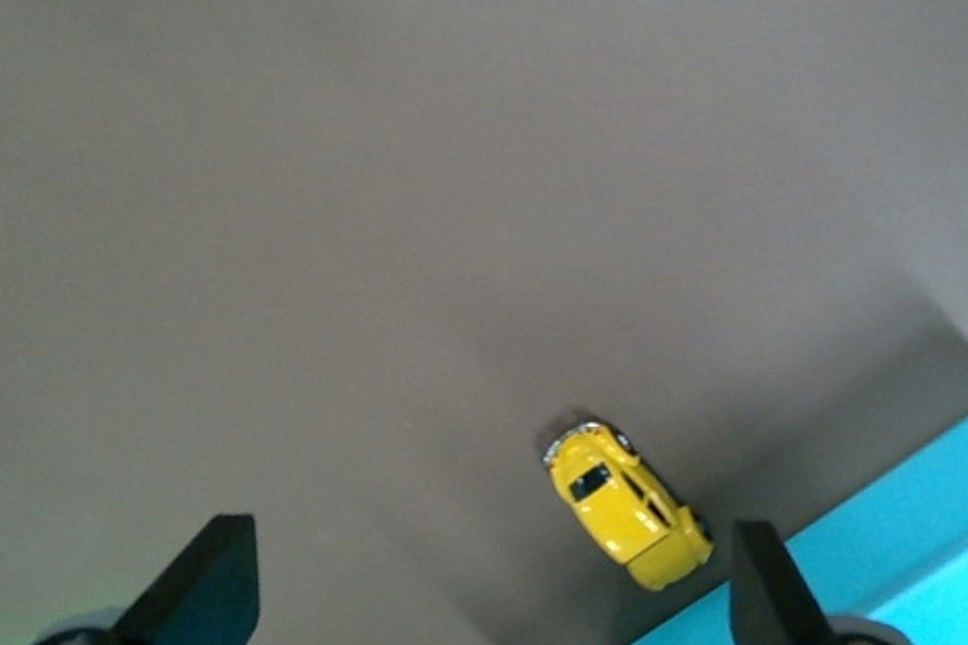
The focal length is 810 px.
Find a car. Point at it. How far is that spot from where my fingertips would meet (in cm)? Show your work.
Where the fingertips would meet: pixel (501, 537), depth: about 16.4 cm
Car: pixel (625, 504), depth: about 43.1 cm
Forward = object depth - fingertip depth = 43.1 - 16.4 = 26.7 cm
Right of the fingertips: about 4.9 cm
Down from the fingertips: about 8.0 cm
Distance = sqrt(forward^2 + right^2 + down^2) = sqrt(26.7^2 + 4.9^2 + 8.0^2) = 28.3 cm
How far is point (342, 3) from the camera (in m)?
0.419
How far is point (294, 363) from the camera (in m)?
0.471
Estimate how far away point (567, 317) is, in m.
0.448
